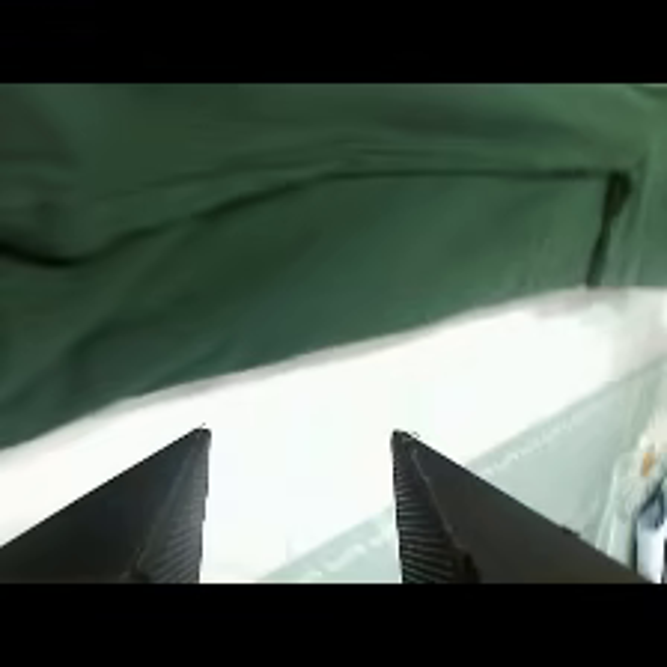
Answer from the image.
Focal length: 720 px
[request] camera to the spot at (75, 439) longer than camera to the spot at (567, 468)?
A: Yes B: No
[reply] B
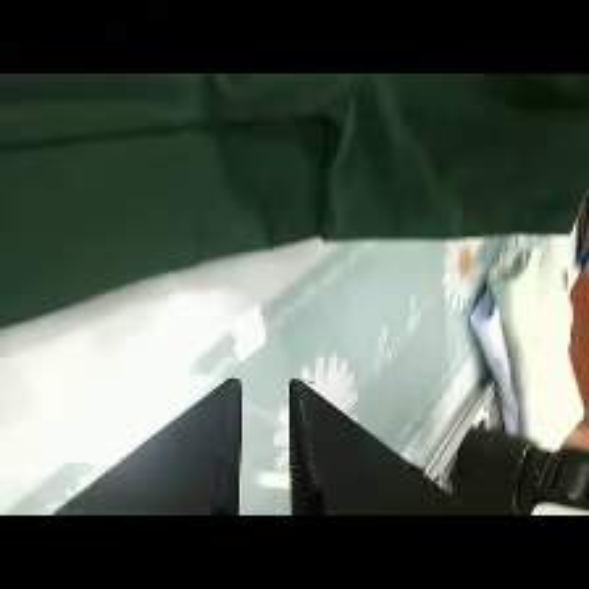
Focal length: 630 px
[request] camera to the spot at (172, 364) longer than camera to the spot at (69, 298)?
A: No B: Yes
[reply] B
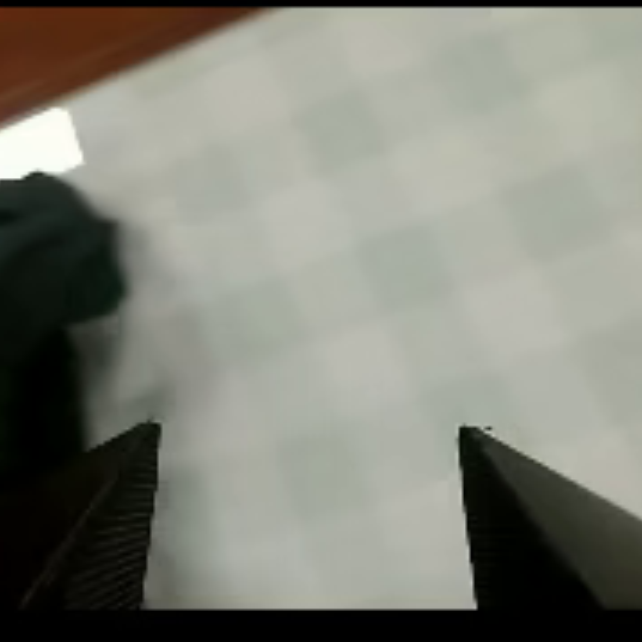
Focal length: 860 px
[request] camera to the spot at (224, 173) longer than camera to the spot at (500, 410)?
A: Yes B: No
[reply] A
